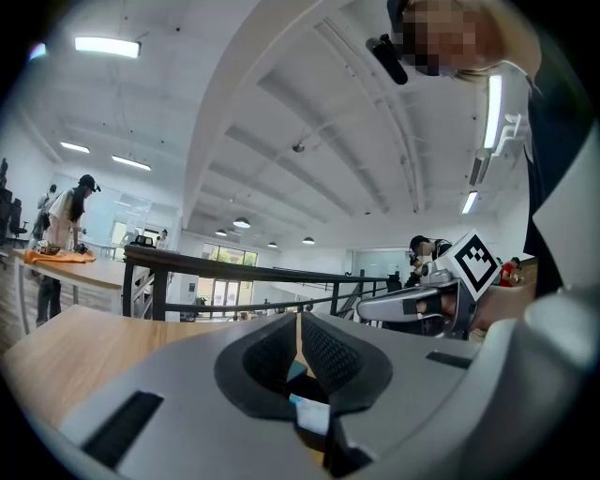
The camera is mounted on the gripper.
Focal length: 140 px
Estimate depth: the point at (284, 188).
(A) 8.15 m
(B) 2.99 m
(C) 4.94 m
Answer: (C)
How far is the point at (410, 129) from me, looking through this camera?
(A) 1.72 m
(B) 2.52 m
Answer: (A)
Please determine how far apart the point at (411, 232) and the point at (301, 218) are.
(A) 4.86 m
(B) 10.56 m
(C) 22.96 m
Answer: (A)
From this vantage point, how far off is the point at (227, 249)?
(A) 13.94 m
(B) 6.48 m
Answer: (B)
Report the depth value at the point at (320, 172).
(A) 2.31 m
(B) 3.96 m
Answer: (B)
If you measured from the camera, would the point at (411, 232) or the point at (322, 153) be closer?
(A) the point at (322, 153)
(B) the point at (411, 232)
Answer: (A)
